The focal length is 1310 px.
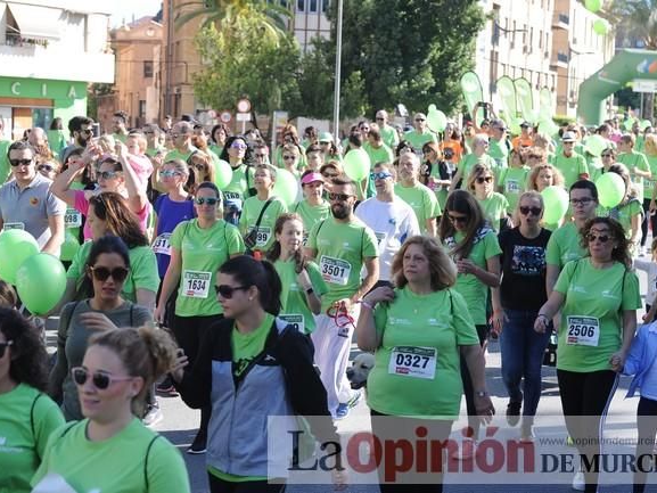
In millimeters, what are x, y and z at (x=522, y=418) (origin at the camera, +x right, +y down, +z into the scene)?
(1313, 1166, 8900)

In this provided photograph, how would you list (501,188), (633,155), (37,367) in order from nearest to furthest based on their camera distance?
(37,367), (501,188), (633,155)

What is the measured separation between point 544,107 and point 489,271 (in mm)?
25313

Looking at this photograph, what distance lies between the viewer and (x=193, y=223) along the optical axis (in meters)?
9.07

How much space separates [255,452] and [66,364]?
3.58ft

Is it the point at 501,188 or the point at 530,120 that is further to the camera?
the point at 530,120

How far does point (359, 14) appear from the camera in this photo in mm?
46626

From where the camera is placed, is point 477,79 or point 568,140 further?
point 477,79

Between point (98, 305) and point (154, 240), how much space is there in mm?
4547

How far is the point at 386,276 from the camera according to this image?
403 inches

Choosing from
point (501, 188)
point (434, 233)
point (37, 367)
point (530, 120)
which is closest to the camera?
point (37, 367)

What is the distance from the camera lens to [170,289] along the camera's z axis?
30.2ft

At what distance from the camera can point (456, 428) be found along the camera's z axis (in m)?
9.33

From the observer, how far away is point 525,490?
308 inches

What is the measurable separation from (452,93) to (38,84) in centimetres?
1471

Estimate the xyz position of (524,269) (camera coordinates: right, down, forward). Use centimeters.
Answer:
(129, 15, 861)

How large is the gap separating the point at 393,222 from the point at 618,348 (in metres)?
3.15

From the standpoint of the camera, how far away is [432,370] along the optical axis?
19.8 ft

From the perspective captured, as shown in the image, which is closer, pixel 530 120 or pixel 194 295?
pixel 194 295

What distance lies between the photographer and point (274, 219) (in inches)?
422

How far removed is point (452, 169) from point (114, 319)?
12.8 meters

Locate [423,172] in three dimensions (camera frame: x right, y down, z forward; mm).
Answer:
(1208, -946, 16767)

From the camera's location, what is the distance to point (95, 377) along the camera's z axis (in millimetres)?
3878
